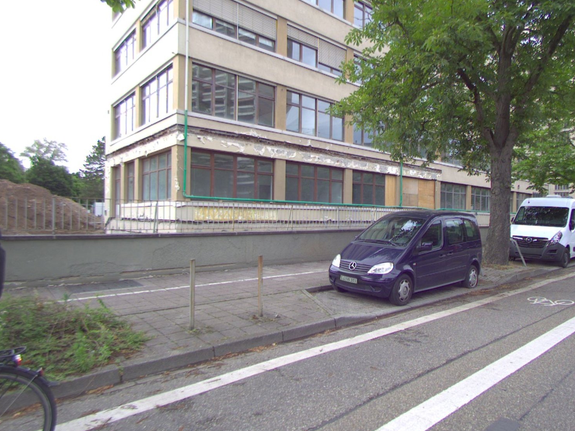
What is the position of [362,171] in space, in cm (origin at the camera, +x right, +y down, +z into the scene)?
(535, -305, 2729)

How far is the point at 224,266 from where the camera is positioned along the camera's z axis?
1017 centimetres

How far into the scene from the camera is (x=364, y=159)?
89.7ft

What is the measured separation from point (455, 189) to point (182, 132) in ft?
95.8

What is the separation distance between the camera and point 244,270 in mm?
10001

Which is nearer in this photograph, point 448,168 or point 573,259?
point 573,259

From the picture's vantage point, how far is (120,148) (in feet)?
86.4

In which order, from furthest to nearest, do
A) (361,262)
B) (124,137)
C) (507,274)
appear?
(124,137) > (507,274) > (361,262)

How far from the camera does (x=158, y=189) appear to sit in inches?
847

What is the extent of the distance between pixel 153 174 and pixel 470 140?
18.2 metres

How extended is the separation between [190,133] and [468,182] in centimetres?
2819

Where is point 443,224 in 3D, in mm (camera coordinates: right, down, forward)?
(3369, 189, 8083)

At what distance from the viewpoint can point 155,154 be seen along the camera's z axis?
854 inches

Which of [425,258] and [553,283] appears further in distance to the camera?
[553,283]

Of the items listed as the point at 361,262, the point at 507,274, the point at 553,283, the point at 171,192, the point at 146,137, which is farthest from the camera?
the point at 146,137

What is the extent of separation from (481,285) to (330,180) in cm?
1683

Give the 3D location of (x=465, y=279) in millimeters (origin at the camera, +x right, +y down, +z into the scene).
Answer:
(4145, 1428, 8723)

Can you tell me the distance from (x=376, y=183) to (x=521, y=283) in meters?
19.2

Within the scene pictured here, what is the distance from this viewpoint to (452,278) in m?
8.26

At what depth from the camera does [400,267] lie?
7.01 metres

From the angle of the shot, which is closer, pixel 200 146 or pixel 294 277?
pixel 294 277

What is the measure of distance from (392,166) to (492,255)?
60.8 feet

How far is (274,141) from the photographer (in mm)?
22331
